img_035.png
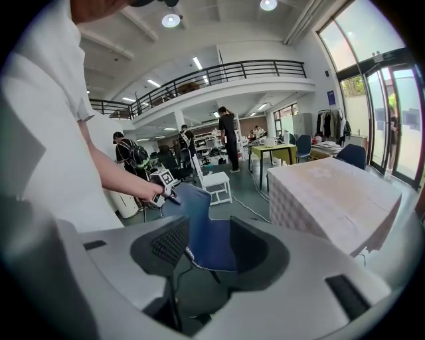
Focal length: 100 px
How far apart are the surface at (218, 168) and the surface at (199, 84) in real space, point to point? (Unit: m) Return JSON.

{"estimate_m": 3.39}

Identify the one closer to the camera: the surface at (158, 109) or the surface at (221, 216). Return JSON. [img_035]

{"estimate": "surface at (221, 216)"}

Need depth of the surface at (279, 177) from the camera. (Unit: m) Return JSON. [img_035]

{"estimate_m": 0.55}

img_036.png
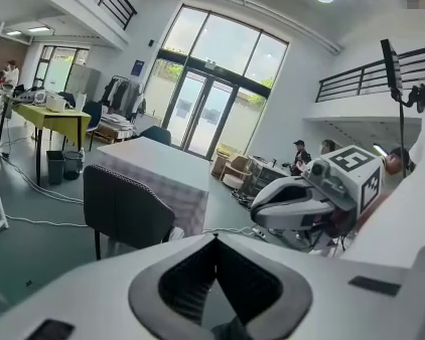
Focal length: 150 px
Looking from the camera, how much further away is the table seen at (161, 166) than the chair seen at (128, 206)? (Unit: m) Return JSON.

{"estimate_m": 0.36}

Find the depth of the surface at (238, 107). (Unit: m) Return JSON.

{"estimate_m": 4.03}

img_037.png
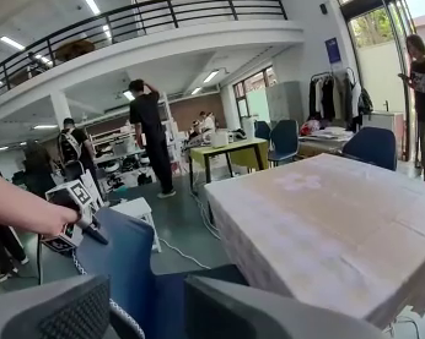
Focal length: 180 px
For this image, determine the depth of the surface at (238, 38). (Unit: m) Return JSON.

{"estimate_m": 3.45}

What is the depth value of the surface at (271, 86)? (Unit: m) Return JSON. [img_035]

{"estimate_m": 2.51}

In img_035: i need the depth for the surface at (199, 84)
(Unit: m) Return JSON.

{"estimate_m": 3.28}

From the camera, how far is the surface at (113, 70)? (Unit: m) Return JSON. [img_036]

{"estimate_m": 3.45}

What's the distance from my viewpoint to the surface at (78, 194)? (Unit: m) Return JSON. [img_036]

{"estimate_m": 1.28}

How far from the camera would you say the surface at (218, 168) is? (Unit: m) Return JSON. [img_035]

{"estimate_m": 3.48}

